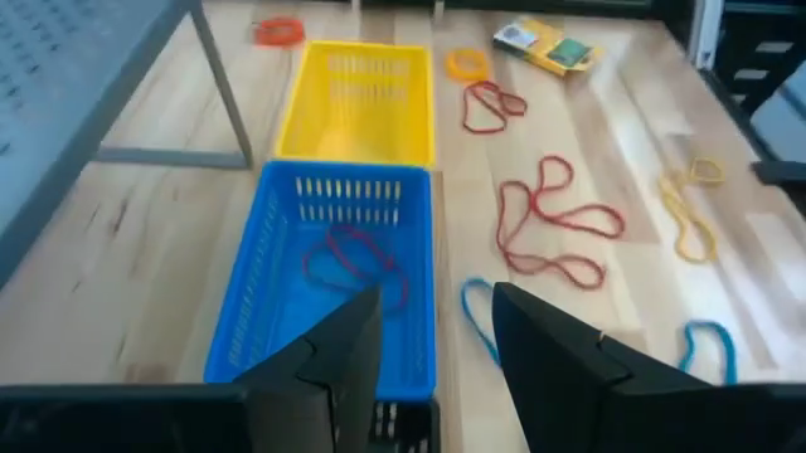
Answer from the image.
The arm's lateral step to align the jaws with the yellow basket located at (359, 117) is 2.2 inches to the left.
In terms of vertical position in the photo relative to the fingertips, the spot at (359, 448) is further down.
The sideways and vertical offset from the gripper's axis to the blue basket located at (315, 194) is 3.0 inches to the left and 0.8 inches down.
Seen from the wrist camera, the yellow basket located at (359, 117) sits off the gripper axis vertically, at 0.9 inches up.
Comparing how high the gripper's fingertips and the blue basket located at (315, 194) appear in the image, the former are lower.
